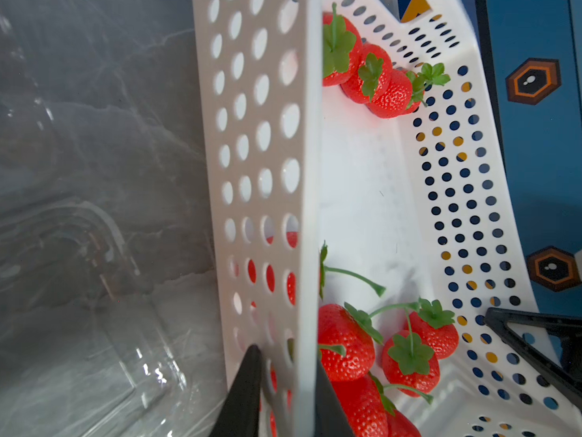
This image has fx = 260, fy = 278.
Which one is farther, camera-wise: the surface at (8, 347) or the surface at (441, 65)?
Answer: The surface at (441, 65), by depth.
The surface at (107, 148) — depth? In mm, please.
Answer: The surface at (107, 148) sits about 117 mm away.
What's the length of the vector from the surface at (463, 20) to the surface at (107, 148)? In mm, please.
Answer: Best guess: 244 mm.
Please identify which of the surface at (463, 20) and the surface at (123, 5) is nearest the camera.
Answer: The surface at (123, 5) is closest.
